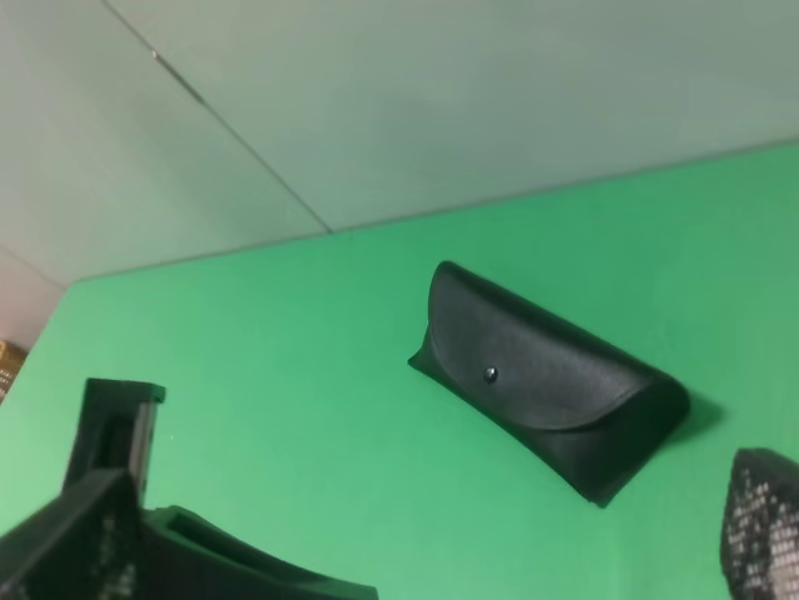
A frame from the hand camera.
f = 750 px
Prompt: Please tell me the depth of the black case at <592, 409> as seen from the camera. Reply in plain English.
Response: It's roughly 371 millimetres from the lens.

Prompt: Hey, how wide's the black case at <592, 409>? Reply in plain English.
Response: Just about 68 millimetres.

Prompt: What's your best estimate of how long the black case at <592, 409> is? Reply in plain English.
Response: About 143 millimetres.

